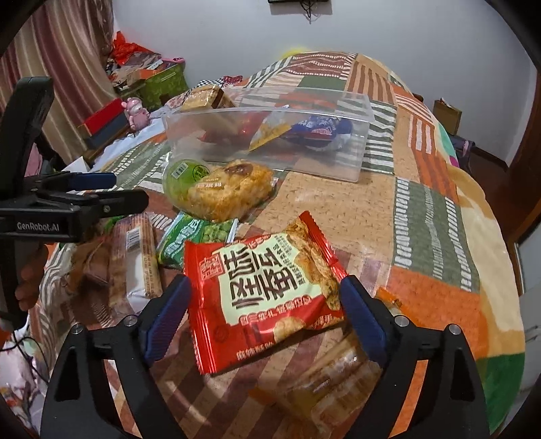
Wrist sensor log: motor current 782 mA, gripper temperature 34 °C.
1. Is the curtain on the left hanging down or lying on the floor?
The curtain is hanging down.
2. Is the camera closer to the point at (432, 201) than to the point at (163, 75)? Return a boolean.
True
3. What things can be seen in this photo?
There is a table with a patterned cloth, several wrapped packets, a clear plastic box, black gripper parts, a curtain and some clutter in the background.
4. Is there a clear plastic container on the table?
Yes, a clear plastic container is near the back of the table.
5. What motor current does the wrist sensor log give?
The log gives a motor current of 782 mA.
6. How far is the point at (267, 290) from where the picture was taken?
11 centimeters
